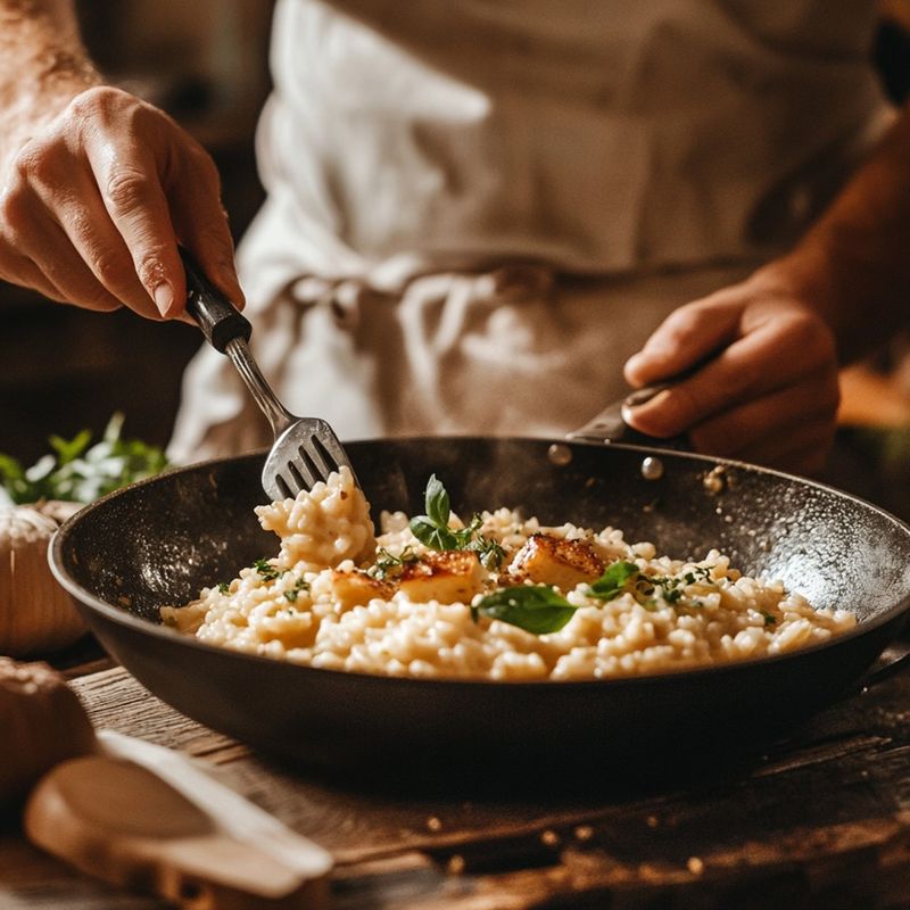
So how far away from us is the seared food cube located at 556,562 in this picture?
about 71.7cm
Depth reading at the creamy risotto located at 486,598?
about 66.9cm
Measure longest side of the creamy risotto located at 486,598.
about 24.9cm
